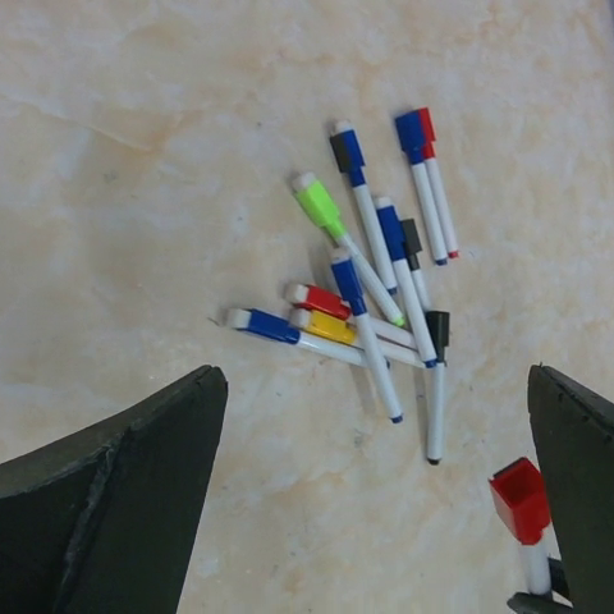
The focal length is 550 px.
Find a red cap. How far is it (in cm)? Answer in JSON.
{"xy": [521, 502], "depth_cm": 15.4}
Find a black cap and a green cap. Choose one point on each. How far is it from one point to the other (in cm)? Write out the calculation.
Black cap: at (438, 319), depth ≈ 36.1 cm
Green cap: at (317, 204), depth ≈ 31.3 cm
Difference in the image plane ≈ 9.9 cm
Depth difference = 36.1 − 31.3 = 4.8 cm
Straight-line distance = √(difference in the image plane² + depth difference²) = √(9.9² + 4.8²) = 11.0 cm
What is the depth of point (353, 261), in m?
0.332
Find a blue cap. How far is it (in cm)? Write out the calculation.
Location: (343, 269)
Edge pixels: (336, 248), (358, 315)
Apparent span = √((358 − 336)² + (315 − 248)²) = 71 px
True span ≈ 4.1 cm
Depth = focal length × true span ÷ apparent span = 550 × 4.1 ÷ 71 = 31.8 cm
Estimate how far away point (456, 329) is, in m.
0.403
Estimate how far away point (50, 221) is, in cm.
23.5
